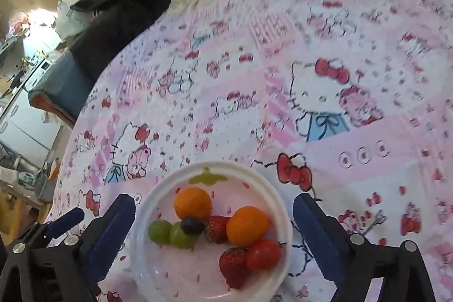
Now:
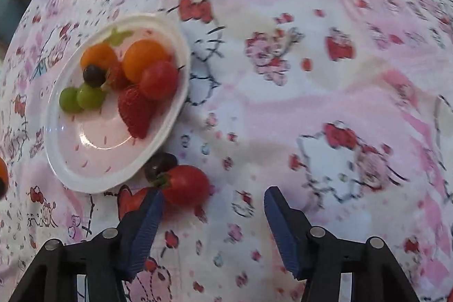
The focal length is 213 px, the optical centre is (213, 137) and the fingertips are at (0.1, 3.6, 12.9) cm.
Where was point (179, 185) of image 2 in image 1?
out of view
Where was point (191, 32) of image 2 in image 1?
[290, 198]
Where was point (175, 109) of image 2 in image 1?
[276, 280]
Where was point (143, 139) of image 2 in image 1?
[239, 291]
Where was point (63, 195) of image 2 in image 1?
out of view
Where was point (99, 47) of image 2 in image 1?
[196, 195]
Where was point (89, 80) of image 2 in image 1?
[186, 230]
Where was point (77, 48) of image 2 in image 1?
[165, 175]
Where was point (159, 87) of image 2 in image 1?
[265, 266]
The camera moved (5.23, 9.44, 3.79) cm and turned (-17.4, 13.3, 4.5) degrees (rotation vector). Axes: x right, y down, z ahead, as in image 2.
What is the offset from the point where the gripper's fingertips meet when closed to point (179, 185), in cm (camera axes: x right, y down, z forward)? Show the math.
In image 1: out of view, so can't triangulate
Depth by eye ≈ 13.2 cm
Right of the camera = (x − centre x) × depth / focal length = (179 − 213) × 13.2 / 213 = -2.1 cm
Down from the camera = (y − centre y) × depth / focal length = (185 − 137) × 13.2 / 213 = 3.0 cm
Offset = (right, down, depth) − fingertips = (-2.1, 3.0, 13.2) − (0.1, 3.6, 12.9) = (-2.2, -0.6, 0.3) cm
If I closed now, would that point be between the fingertips? maybe
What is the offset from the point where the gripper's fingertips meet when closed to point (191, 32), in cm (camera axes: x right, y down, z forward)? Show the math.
In image 1: (290, 198)
Lens distortion: too large to triangulate
Depth by eye ≈ 18.7 cm
Right of the camera ≈ -2.1 cm
Down from the camera ≈ -10.1 cm
Offset = (right, down, depth) − fingertips = (-2.1, -10.1, 18.7) − (0.1, 3.6, 12.9) = (-2.2, -13.7, 5.8) cm
If I closed now, would that point be between the fingertips? no
